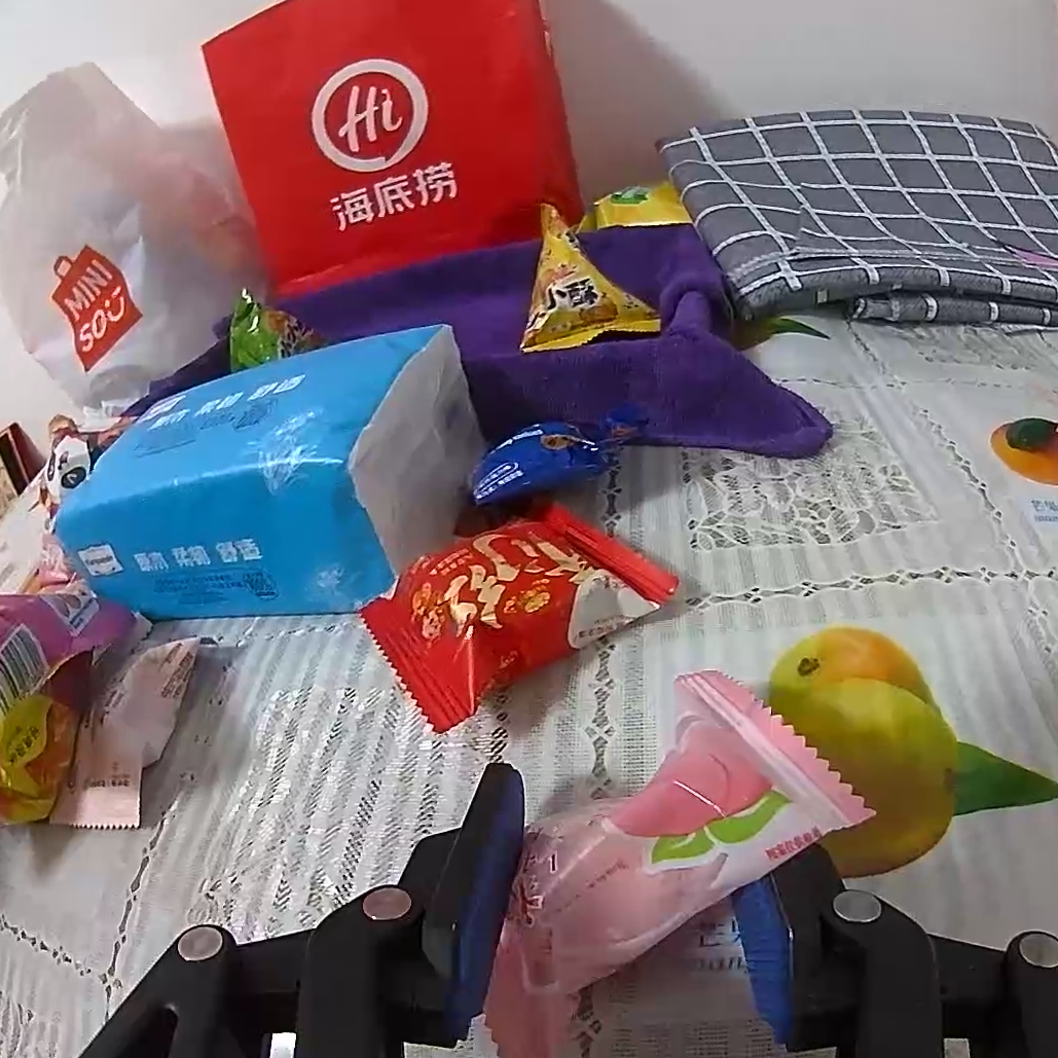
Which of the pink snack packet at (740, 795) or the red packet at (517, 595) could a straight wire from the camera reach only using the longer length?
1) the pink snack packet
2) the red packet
2) the red packet
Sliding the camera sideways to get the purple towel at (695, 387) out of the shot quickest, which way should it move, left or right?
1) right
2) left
2) left
